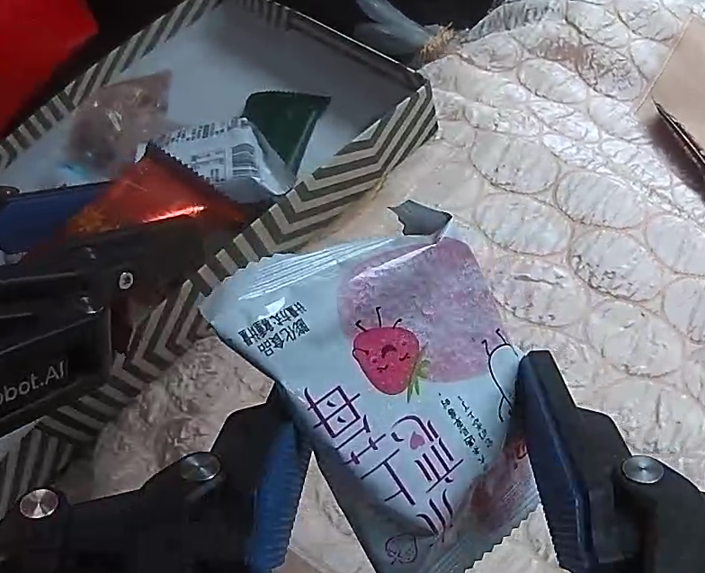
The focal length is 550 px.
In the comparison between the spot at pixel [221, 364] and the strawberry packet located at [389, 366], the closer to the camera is the strawberry packet located at [389, 366].
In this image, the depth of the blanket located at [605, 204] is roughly 9.1 inches.
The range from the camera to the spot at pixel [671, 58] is 11.0 inches.
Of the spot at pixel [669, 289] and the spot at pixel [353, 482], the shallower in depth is the spot at pixel [353, 482].
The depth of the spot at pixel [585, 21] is 11.3 inches.
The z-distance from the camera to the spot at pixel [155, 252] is 5.9 inches.
